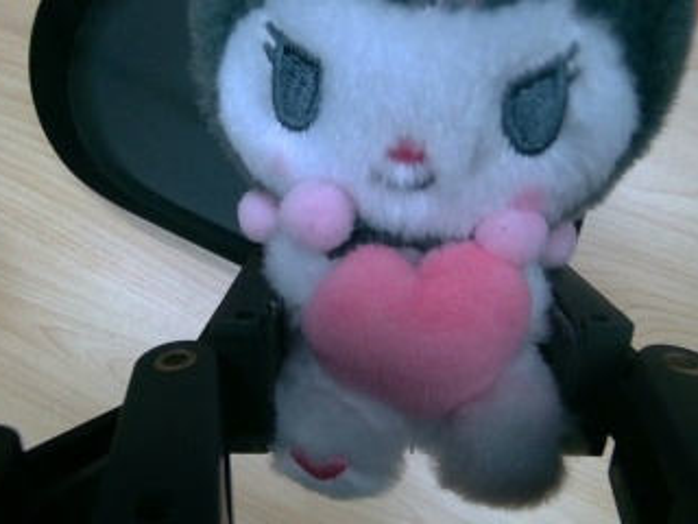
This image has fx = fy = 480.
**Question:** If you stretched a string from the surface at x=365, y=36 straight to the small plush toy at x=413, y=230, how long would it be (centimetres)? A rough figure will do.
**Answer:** 3 cm.

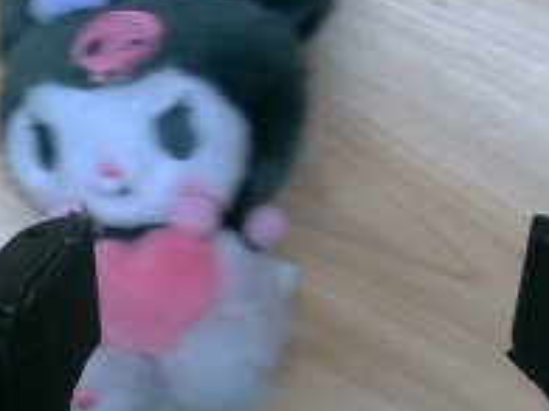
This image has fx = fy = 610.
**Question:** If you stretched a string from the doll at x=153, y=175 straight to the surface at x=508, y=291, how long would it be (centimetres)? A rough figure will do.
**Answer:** 11 cm.

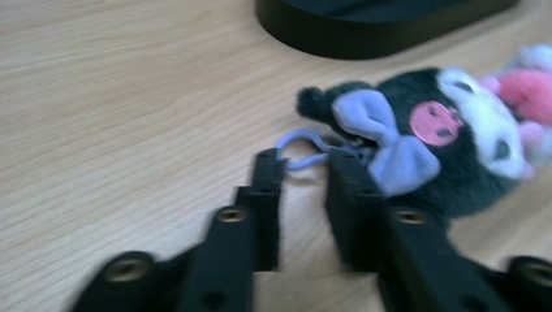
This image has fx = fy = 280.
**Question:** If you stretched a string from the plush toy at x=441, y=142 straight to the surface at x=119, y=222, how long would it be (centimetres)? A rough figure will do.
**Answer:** 15 cm.

